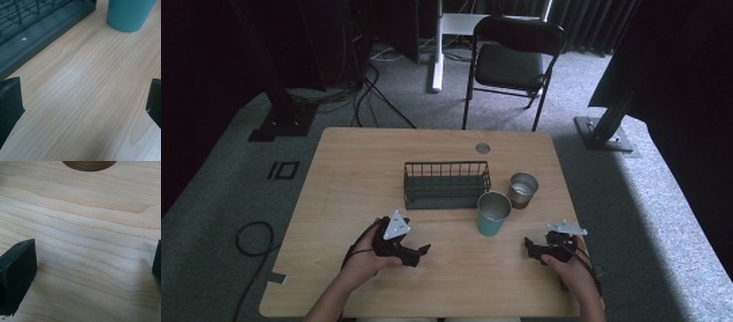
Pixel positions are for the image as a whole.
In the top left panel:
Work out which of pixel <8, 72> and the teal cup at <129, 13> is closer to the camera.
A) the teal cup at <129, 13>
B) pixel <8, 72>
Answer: B) pixel <8, 72>
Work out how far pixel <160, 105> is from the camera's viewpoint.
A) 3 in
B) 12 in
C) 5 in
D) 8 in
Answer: A) 3 in
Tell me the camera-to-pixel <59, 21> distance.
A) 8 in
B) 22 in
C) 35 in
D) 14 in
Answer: A) 8 in
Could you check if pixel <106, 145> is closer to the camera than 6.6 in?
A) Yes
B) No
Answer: A) Yes
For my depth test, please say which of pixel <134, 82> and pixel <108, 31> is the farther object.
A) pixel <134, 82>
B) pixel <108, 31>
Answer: B) pixel <108, 31>
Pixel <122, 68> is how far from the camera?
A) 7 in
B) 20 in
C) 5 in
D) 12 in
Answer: A) 7 in
